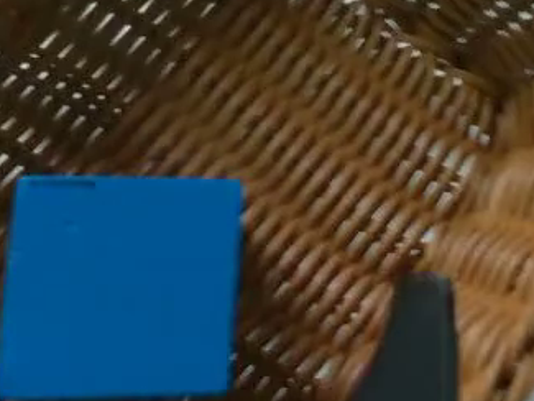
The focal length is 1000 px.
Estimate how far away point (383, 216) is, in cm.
35.7
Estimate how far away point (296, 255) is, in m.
0.347
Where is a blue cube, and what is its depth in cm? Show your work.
Pixel: (86, 319)
Opposite edges: (116, 397), (121, 179)
Size in pixels = sqrt((121 - 116)^2 + (397 - 179)^2) = 218 px
Physical size: about 5.2 cm
Distance from the camera = focal length * physical size / size in pixels = 1000 * 5.2 / 218 = 23.9 cm
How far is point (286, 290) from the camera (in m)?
0.343
